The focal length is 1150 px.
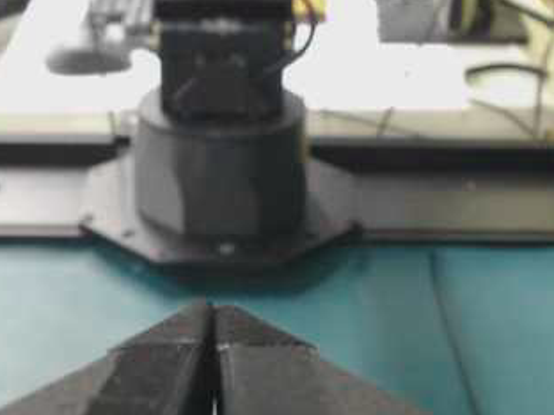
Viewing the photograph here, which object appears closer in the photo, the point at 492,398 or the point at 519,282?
the point at 492,398

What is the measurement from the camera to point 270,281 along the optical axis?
2.371 feet

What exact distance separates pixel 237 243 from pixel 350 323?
9.8cm

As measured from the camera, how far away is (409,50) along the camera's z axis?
1398 millimetres

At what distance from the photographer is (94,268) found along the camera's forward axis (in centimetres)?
74.8

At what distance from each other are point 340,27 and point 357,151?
60.4 centimetres

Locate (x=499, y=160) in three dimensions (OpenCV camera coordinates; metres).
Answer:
(0.169, -0.035, 0.892)

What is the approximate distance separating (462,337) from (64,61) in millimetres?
743

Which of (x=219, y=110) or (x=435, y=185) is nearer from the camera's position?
(x=219, y=110)

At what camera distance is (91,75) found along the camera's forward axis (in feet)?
4.119

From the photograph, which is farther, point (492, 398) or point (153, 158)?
point (153, 158)

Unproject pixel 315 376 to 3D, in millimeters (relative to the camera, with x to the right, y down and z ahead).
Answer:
(4, 17, 117)

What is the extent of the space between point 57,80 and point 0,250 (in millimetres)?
502

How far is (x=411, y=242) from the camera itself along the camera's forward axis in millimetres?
778

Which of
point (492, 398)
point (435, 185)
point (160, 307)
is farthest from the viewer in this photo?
point (435, 185)

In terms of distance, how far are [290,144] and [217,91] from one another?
6.3 cm

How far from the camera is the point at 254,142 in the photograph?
695mm

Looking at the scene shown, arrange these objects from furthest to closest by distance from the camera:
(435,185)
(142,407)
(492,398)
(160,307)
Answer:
(435,185) > (160,307) > (492,398) > (142,407)

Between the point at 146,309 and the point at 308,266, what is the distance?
10.9 cm

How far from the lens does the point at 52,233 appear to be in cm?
77.6

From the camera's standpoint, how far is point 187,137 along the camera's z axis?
693mm

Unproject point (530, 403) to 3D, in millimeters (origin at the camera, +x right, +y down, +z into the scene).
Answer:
(135, 105, 617)

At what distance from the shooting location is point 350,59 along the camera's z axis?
136.0cm
